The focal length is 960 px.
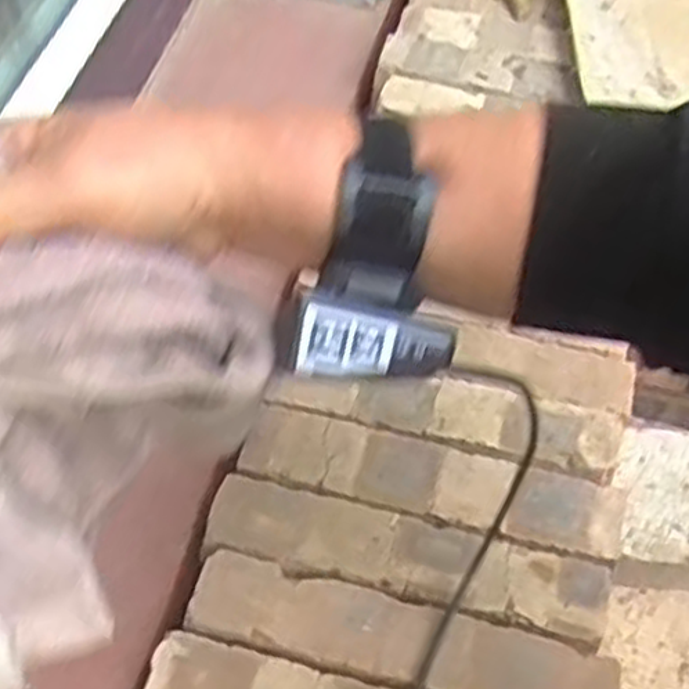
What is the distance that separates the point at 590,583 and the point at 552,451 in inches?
3.69

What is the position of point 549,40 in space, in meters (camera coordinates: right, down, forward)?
(0.187, -0.270, 0.941)

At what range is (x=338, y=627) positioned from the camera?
0.502 metres

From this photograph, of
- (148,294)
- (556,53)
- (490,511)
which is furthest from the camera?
(556,53)

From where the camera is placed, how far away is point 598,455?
0.598m

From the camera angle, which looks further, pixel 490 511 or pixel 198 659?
pixel 490 511

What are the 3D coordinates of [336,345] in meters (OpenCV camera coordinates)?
(-0.003, 0.002, 0.377)

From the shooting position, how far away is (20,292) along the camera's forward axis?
33.1cm

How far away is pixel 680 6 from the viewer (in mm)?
981

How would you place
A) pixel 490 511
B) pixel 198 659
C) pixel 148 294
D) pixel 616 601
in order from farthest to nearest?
pixel 616 601 → pixel 490 511 → pixel 198 659 → pixel 148 294

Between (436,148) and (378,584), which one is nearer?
(436,148)

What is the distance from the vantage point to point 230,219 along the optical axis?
1.203 ft

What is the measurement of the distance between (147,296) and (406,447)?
0.279 m

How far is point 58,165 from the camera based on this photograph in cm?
33.5

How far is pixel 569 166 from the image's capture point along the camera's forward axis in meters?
0.369

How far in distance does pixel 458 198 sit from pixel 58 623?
0.758ft

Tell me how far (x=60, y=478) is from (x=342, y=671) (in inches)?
7.52

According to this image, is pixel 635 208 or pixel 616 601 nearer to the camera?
pixel 635 208

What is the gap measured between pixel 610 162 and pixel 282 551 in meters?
0.283

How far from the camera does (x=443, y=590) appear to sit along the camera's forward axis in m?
0.525

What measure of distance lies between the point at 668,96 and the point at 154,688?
69.4cm

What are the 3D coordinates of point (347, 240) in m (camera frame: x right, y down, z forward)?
(0.001, -0.037, 0.371)

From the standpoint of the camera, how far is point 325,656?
48.8 cm
